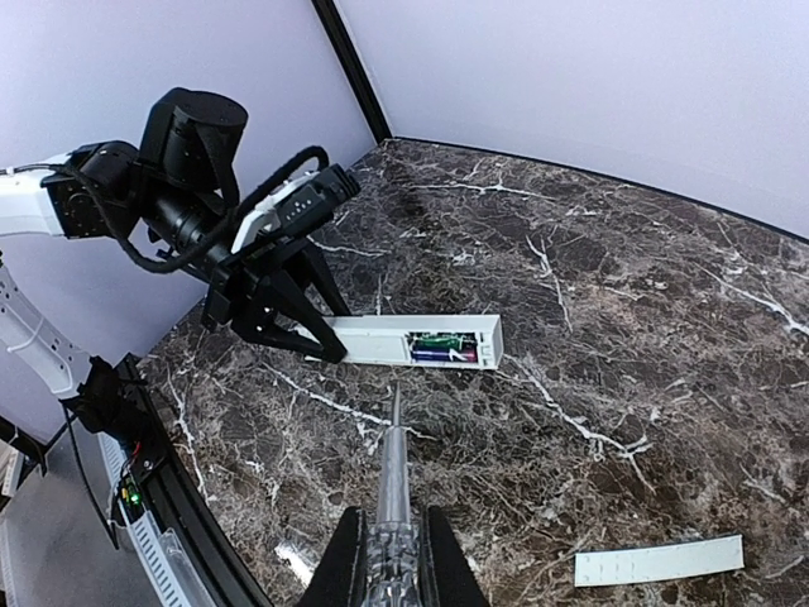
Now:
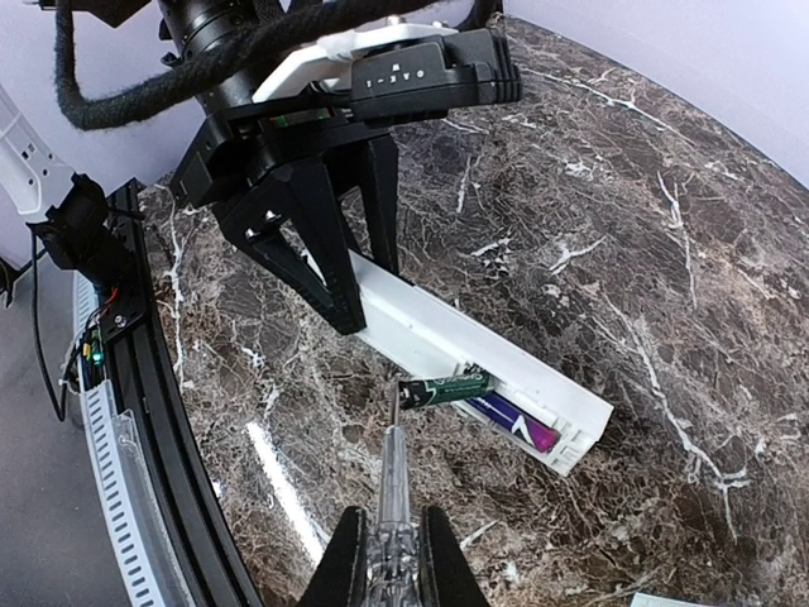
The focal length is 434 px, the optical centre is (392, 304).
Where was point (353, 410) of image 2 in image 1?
[332, 482]
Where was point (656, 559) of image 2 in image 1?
[586, 525]
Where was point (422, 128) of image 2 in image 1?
[342, 263]
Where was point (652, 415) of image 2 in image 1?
[551, 422]
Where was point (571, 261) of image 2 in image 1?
hidden
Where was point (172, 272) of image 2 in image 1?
[180, 420]
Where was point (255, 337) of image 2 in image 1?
[254, 451]
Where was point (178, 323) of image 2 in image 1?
[194, 456]
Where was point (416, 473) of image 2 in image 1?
hidden
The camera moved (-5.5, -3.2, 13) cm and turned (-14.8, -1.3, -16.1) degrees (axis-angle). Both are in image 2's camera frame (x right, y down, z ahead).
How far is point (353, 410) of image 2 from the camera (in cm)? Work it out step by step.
Match in image 1: (332, 482)
Lens distortion: too large to triangulate
Estimated depth ≈ 33.1 cm
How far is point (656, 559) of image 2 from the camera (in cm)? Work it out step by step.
Match in image 1: (586, 525)
Lens distortion: too large to triangulate
Estimated depth ≈ 22.4 cm
